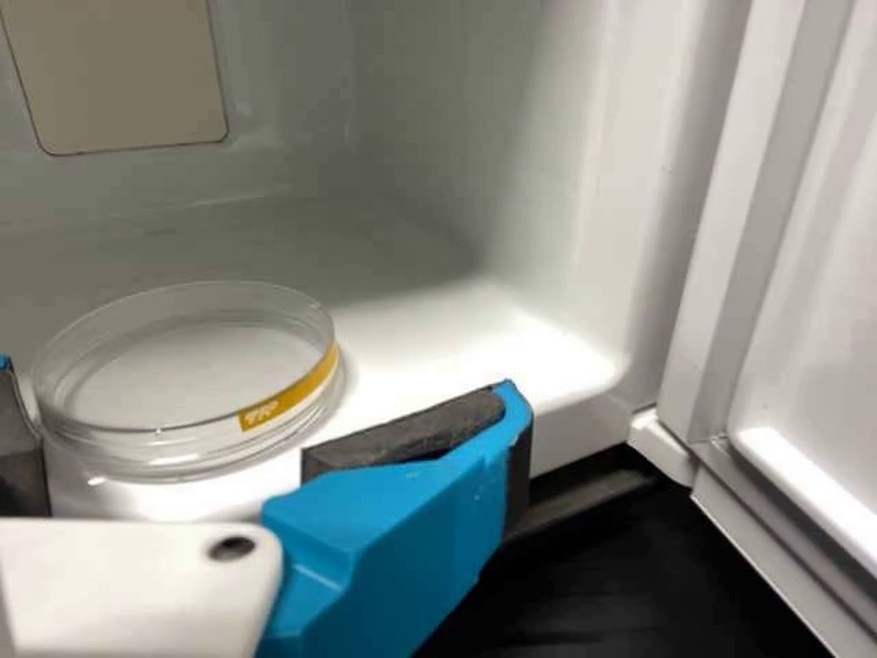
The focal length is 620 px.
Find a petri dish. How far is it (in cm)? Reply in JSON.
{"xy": [184, 380], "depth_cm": 22.9}
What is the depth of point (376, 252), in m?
0.351
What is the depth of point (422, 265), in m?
0.338
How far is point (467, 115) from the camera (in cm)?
29.7
